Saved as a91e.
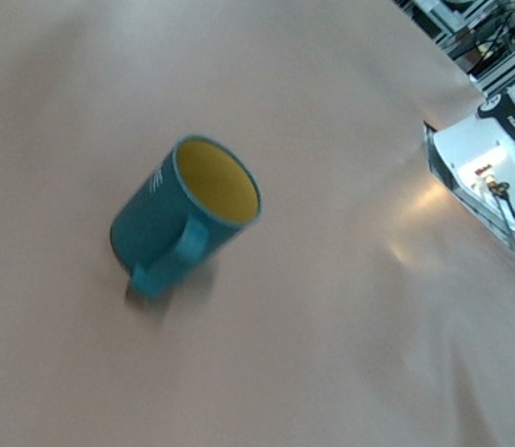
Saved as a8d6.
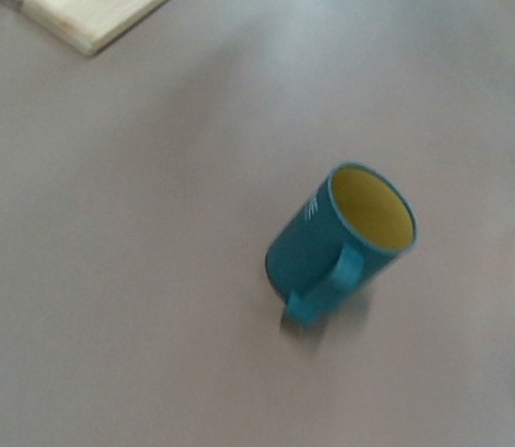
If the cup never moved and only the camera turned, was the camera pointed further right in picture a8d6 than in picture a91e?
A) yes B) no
B
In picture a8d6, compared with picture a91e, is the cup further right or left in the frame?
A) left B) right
B
